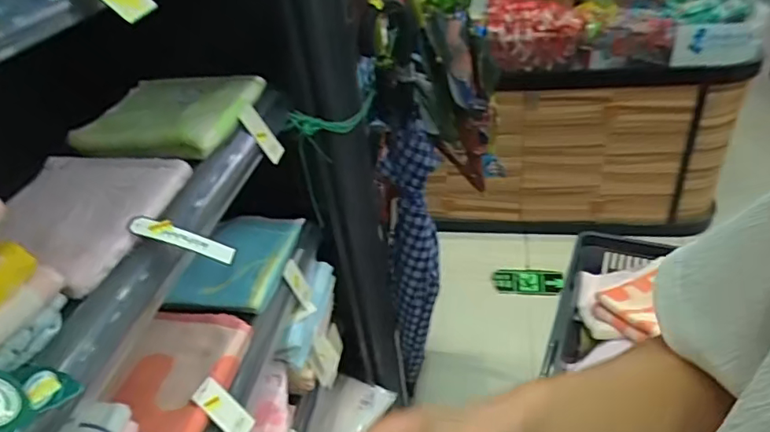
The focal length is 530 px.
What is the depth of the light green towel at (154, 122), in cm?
66.9
